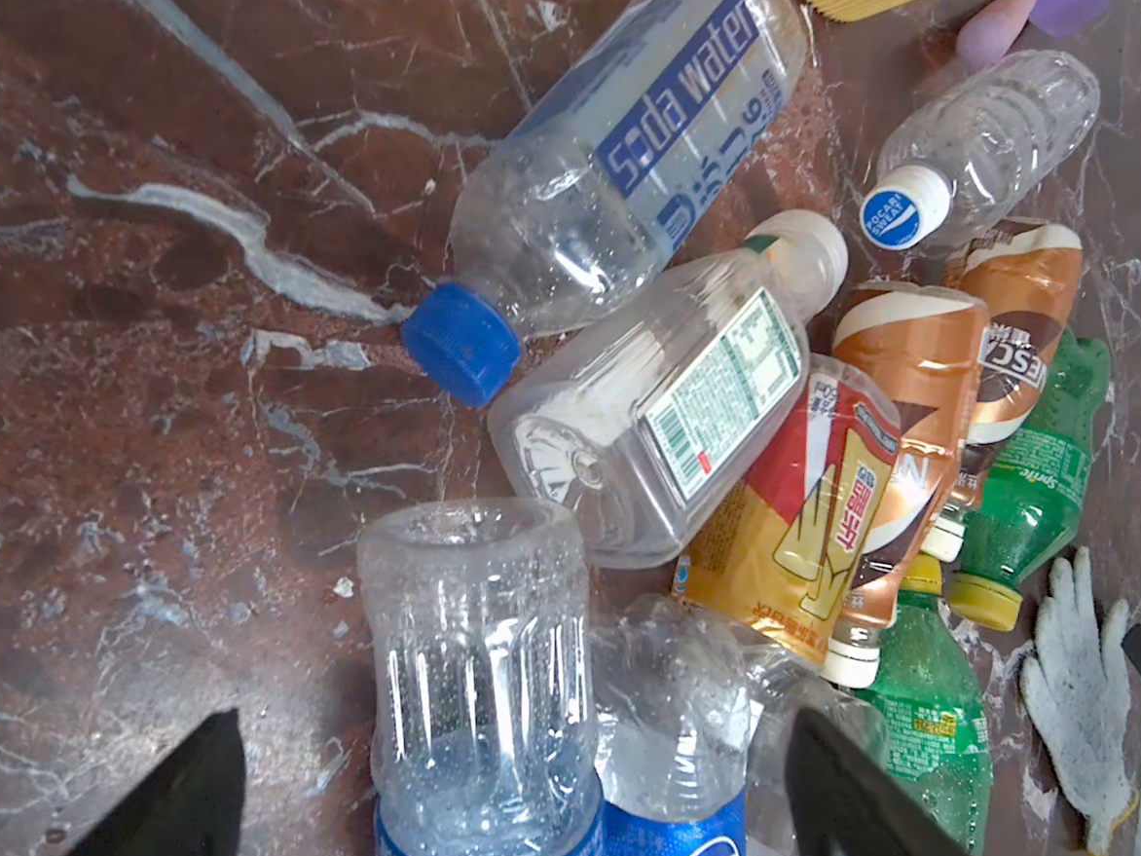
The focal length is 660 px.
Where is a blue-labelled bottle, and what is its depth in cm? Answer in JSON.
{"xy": [474, 572], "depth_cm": 15.7}
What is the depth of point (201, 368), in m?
0.177
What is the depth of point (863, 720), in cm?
24.8
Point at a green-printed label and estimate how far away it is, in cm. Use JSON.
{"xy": [1052, 463], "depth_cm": 33.7}
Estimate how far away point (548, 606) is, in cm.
16.5
